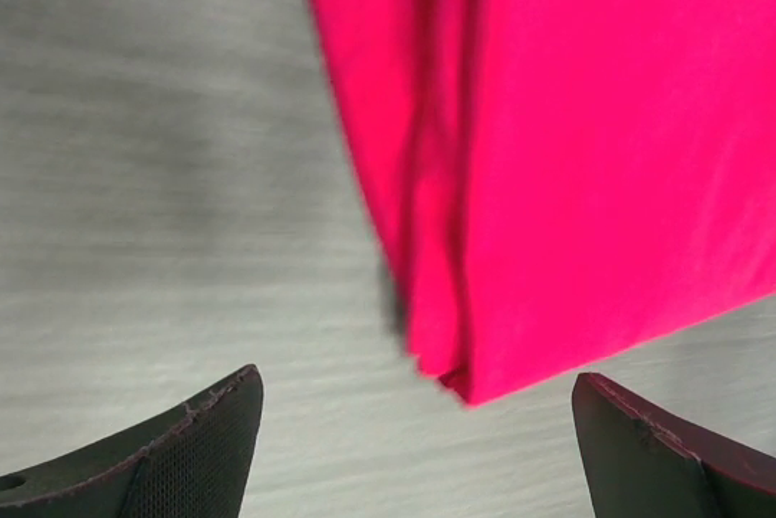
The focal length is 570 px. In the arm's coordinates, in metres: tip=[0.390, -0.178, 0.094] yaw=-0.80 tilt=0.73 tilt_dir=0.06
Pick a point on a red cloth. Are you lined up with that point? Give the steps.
Red cloth: pixel (592, 148)
Where the gripper would land if it went straight down: (320, 301)
Offset right in the image ≈ 0.101 m
Offset up in the image ≈ 0.054 m
Image right, in the arm's axes = (cos(yaw), sin(yaw)) = (cos(-0.80), sin(-0.80)) = (0.697, -0.717)
Image up, in the arm's axes = (-sin(yaw), cos(yaw)) = (0.717, 0.697)
Move = offset right · image right + offset up · image up = 0.101 · (0.697, -0.717) + 0.054 · (0.717, 0.697) = (0.109, -0.035) m
New position = tip + move = (0.390, -0.178) + (0.109, -0.035) = (0.499, -0.213) m
Length of the move = √(0.109² + (-0.035)²) = 0.114 m
Lined up (within 0.02 m)? 0.114 ≥ 0.02, so no
